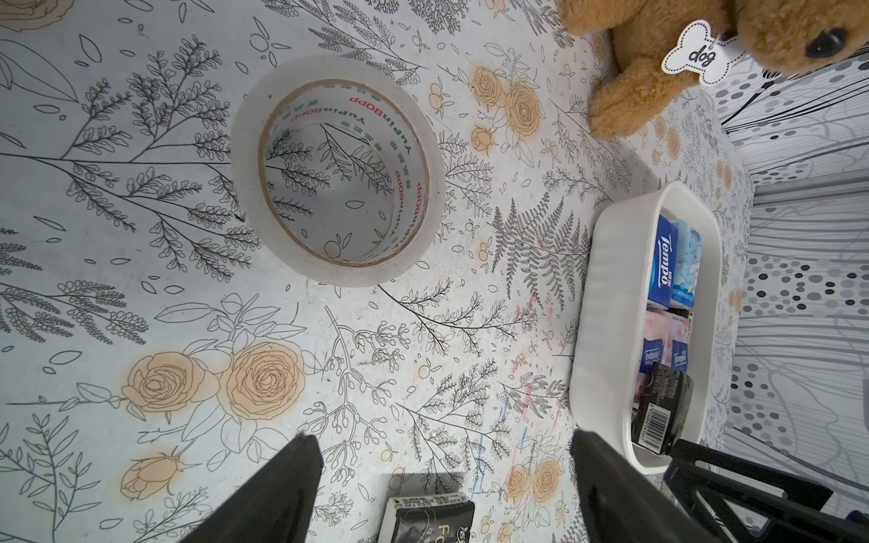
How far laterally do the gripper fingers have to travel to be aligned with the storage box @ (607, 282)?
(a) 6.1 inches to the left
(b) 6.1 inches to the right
b
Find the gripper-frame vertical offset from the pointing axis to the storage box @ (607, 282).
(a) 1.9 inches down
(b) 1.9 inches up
a
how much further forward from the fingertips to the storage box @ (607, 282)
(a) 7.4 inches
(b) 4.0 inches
a
